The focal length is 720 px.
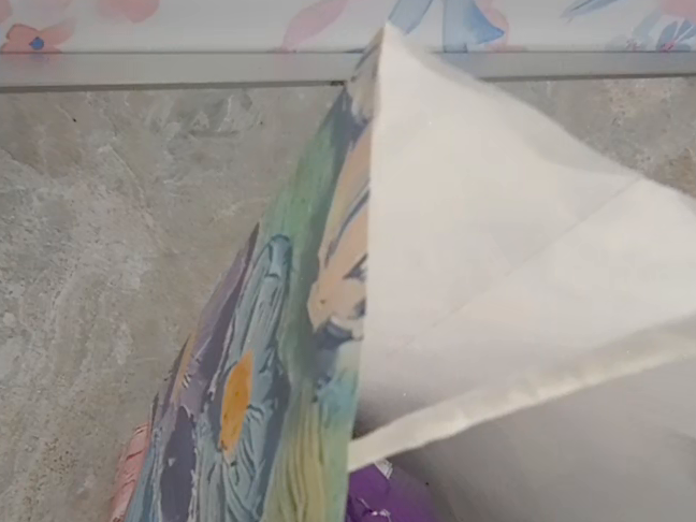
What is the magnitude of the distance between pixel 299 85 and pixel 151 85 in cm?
9.9

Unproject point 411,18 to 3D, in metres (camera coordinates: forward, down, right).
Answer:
(0.547, -0.155, 0.042)

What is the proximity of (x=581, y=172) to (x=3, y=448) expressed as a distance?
11.17 inches

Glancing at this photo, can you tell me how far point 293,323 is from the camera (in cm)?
12.0

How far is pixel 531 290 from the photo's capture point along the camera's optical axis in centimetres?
16.4

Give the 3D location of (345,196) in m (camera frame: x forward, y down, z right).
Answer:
(0.118, -0.009, -0.001)

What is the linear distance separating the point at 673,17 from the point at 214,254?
47.9 centimetres

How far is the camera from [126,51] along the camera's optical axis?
46.5 centimetres

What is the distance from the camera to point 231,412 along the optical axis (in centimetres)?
13.7

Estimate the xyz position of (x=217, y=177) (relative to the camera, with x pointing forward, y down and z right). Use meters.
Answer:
(0.432, -0.043, -0.079)

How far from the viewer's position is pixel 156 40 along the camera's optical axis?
472 mm

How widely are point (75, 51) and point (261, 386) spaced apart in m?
0.387

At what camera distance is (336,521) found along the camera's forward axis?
85 mm

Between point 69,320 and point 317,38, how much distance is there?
0.266 metres

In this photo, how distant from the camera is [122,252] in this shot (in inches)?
15.19

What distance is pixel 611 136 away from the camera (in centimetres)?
59.5

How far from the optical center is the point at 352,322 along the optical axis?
0.325 feet

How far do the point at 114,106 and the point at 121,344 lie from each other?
13.9cm
